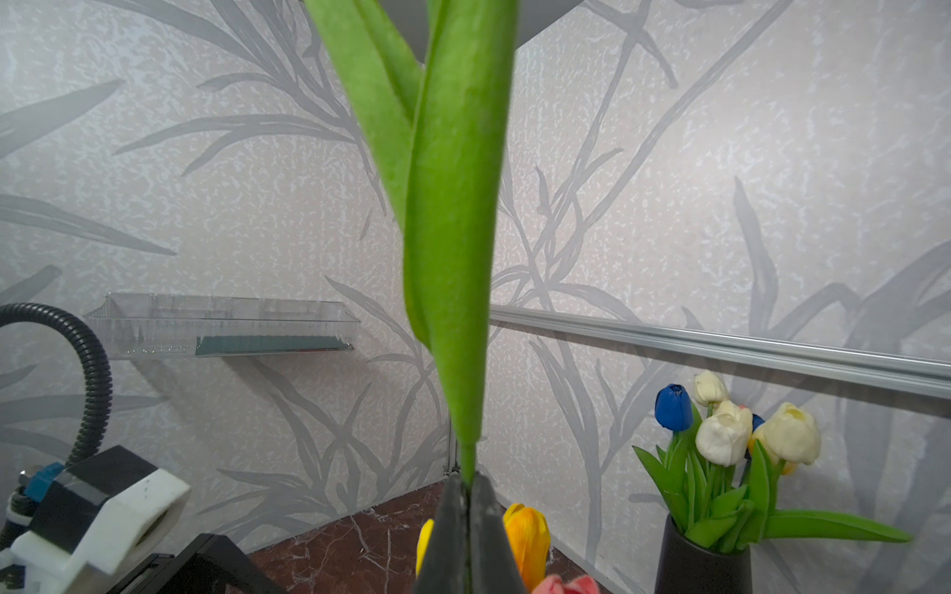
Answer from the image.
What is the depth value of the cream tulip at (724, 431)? 296 millimetres
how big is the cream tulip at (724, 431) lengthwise 61 millimetres
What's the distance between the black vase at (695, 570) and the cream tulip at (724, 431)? 140 millimetres
